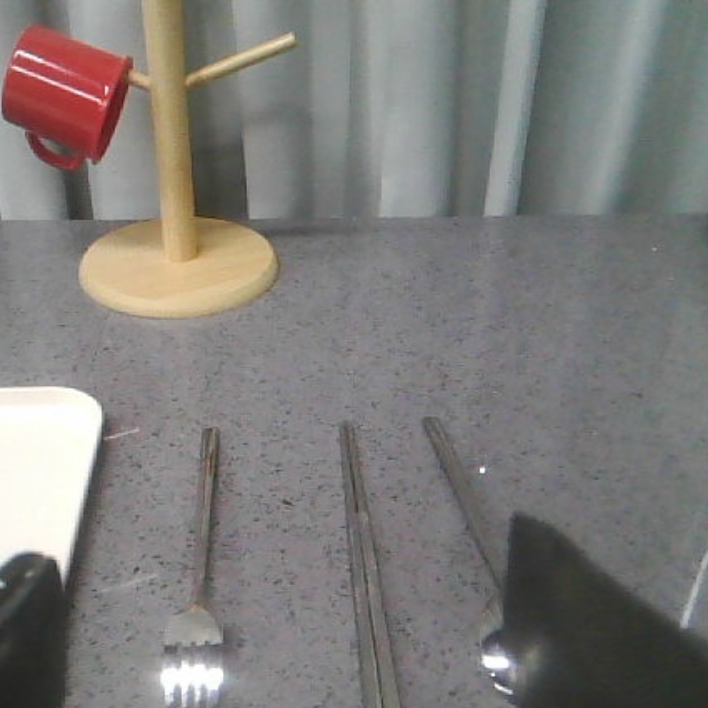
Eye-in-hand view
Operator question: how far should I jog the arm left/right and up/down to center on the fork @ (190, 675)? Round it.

left 0.04 m; down 0.16 m

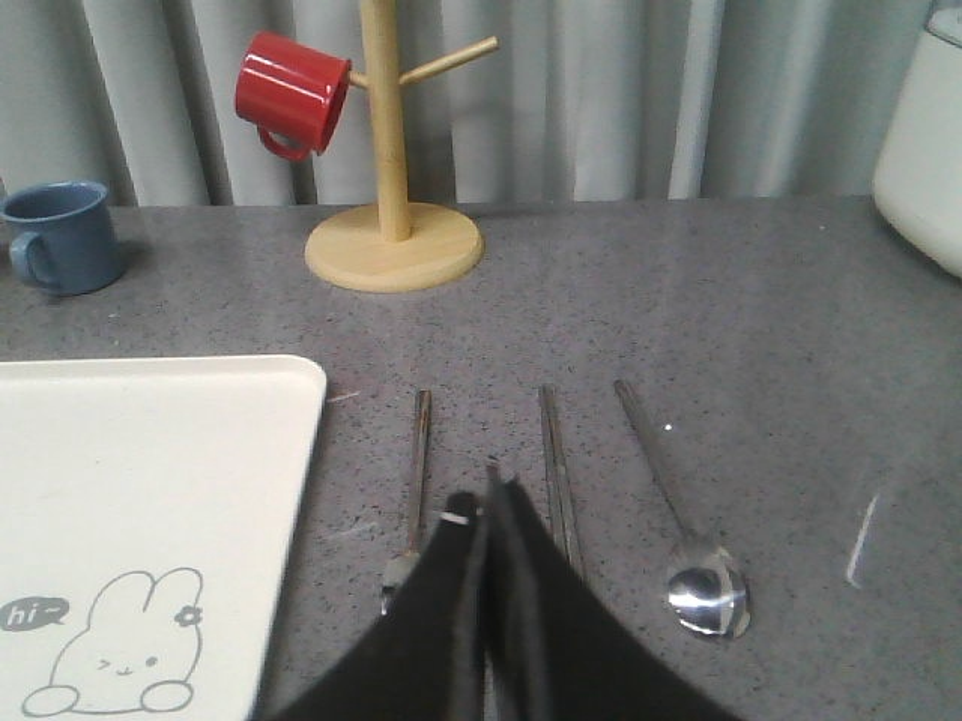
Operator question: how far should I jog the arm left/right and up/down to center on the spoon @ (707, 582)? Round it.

right 0.10 m; down 0.15 m

